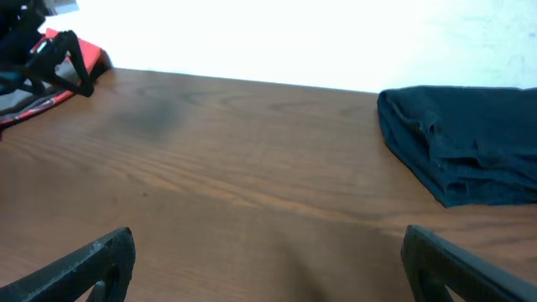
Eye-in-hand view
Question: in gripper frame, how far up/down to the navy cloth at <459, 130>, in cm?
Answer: down 6.7

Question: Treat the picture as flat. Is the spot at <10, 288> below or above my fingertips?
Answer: below

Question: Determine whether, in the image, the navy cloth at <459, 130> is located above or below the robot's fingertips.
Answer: above

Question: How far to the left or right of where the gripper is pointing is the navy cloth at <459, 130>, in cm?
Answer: right 28.1

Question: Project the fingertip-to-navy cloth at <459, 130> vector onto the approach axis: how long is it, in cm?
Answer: 30.1

